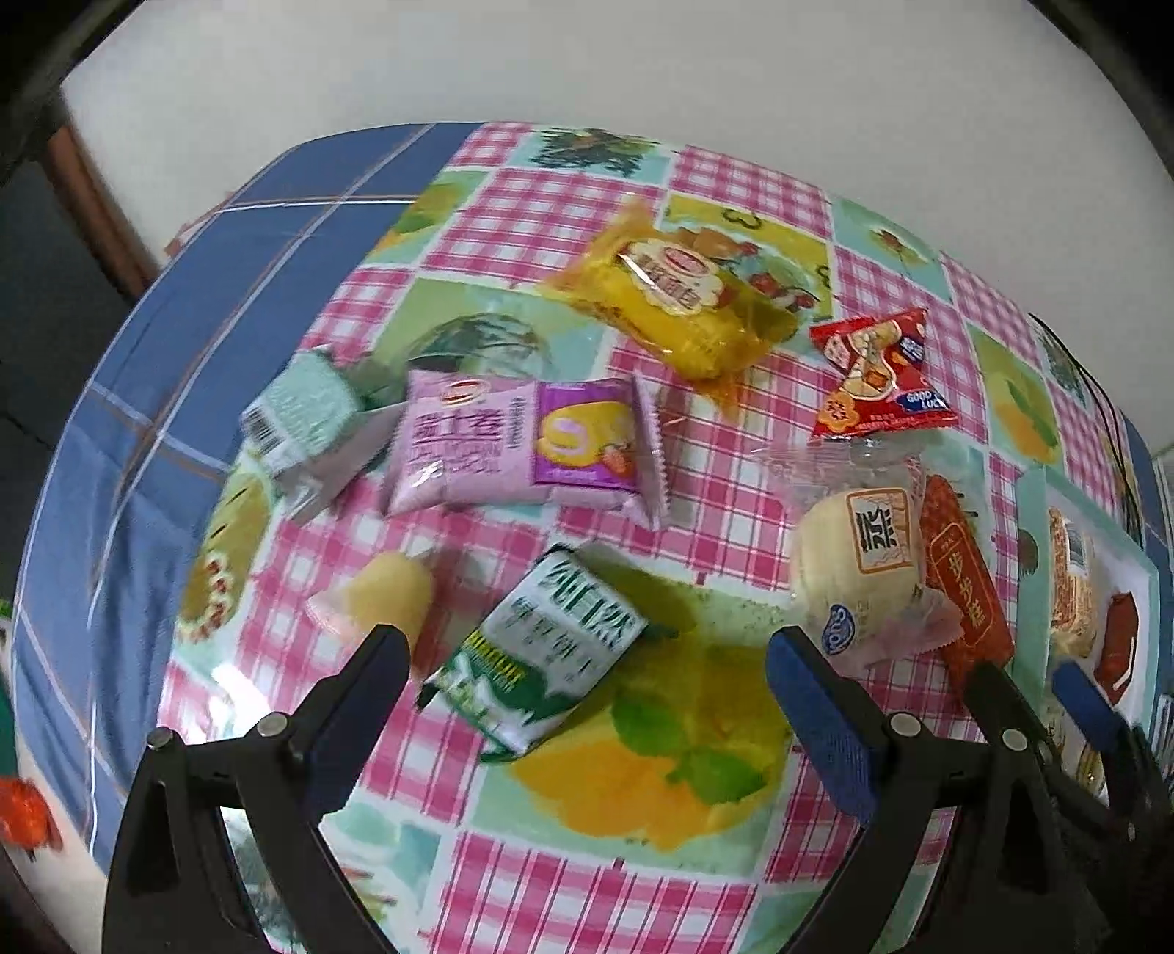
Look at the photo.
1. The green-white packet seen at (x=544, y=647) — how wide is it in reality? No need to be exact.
40 mm
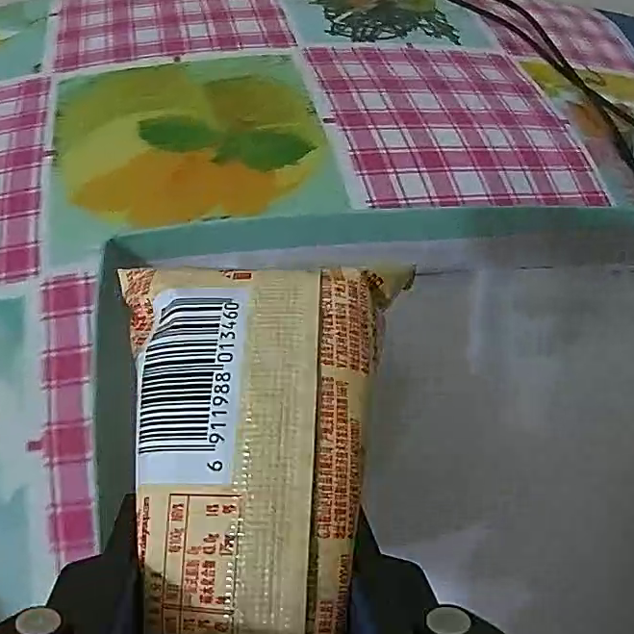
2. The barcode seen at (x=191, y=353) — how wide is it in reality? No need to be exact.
17 mm
